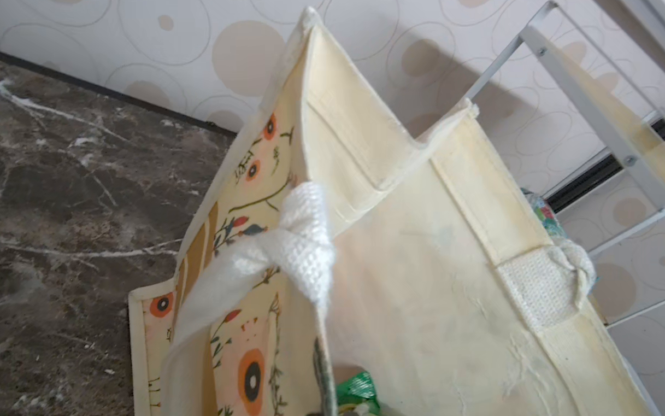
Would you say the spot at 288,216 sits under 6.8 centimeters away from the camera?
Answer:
No
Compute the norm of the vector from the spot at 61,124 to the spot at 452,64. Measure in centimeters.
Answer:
53
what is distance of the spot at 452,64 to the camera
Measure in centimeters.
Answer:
58
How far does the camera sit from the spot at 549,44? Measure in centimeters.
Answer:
35
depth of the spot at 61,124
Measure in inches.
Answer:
16
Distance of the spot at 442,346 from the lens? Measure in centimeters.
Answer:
24
